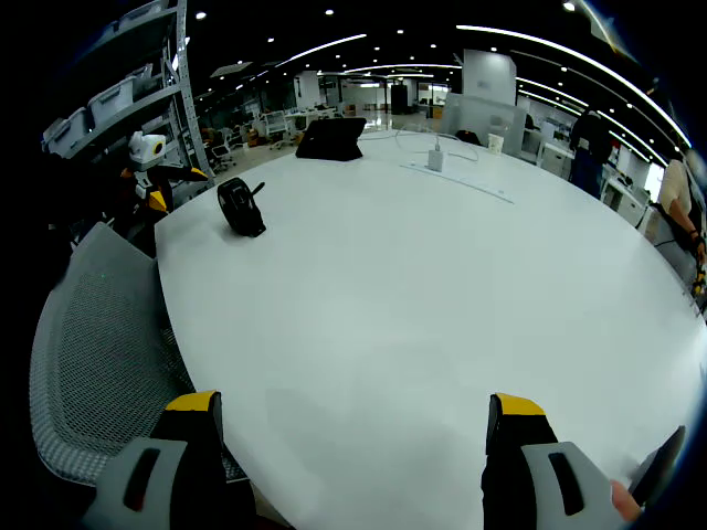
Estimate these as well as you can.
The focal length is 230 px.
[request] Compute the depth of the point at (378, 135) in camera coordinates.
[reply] Roughly 32.0 in.
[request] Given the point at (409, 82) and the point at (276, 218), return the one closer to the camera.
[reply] The point at (276, 218).
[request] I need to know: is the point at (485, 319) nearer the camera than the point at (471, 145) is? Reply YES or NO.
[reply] YES.
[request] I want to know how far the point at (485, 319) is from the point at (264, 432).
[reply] Roughly 8.7 in.
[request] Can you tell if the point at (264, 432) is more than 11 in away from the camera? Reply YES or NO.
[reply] NO.
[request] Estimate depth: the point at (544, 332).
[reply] Roughly 7.1 in.
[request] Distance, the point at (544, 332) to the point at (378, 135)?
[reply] Roughly 35.6 in.
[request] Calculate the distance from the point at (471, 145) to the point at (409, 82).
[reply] Roughly 206.6 in.
